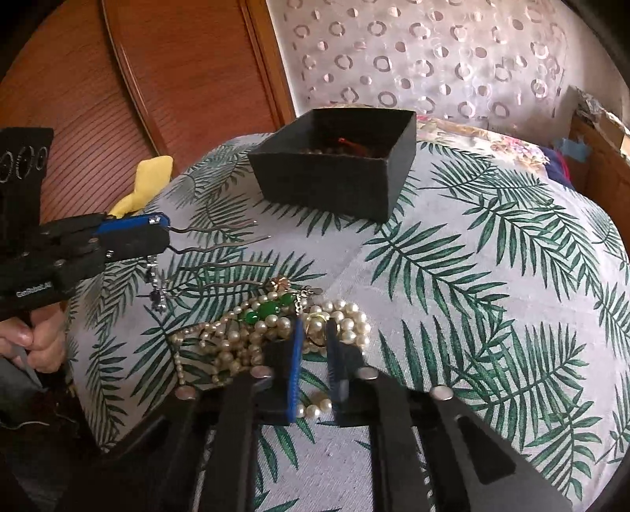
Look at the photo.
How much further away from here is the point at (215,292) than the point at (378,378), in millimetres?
103 millimeters.
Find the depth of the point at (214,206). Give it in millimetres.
258 millimeters.
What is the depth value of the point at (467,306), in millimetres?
127 millimeters.
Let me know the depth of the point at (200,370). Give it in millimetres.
137 millimeters.
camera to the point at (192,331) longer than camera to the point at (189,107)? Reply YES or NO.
NO.
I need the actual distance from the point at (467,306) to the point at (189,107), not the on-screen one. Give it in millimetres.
1078 millimeters.
